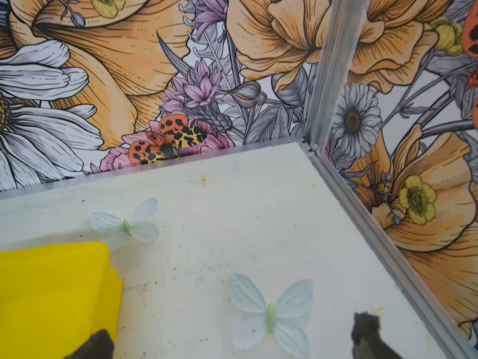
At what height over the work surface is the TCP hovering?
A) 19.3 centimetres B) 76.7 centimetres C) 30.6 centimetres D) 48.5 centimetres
A)
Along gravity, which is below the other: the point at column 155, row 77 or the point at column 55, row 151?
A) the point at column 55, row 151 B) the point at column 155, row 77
A)
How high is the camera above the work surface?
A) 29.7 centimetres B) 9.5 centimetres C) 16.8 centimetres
A)
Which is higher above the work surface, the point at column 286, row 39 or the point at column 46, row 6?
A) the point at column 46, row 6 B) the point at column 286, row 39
A)
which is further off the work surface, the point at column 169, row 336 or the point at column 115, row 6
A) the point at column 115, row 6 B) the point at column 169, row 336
A)
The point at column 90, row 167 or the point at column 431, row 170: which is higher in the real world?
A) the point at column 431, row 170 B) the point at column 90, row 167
A)
